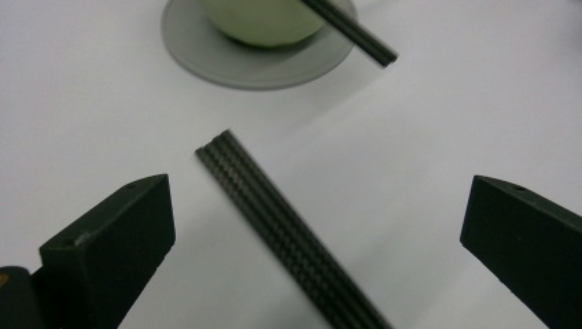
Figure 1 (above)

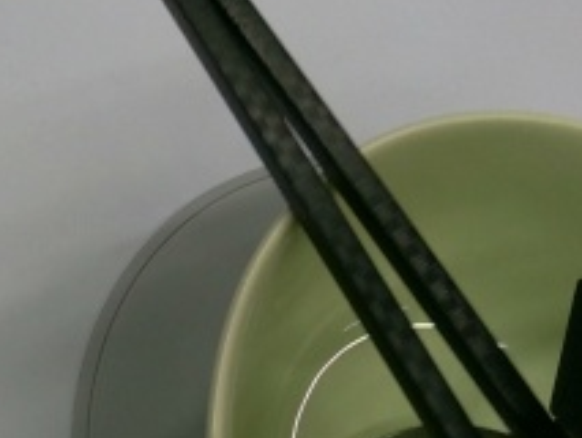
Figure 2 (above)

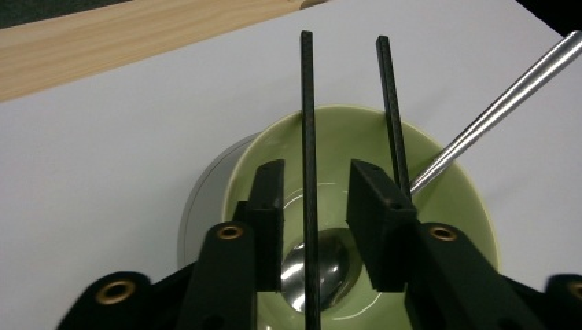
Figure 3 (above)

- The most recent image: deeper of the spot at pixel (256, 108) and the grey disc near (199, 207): The spot at pixel (256, 108)
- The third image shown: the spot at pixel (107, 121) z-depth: 198mm
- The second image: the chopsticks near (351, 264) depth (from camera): 84mm
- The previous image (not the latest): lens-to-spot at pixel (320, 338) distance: 139mm
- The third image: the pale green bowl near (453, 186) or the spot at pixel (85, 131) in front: The pale green bowl near (453, 186)
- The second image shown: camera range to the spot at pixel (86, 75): 182mm
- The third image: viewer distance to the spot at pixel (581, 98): 304mm
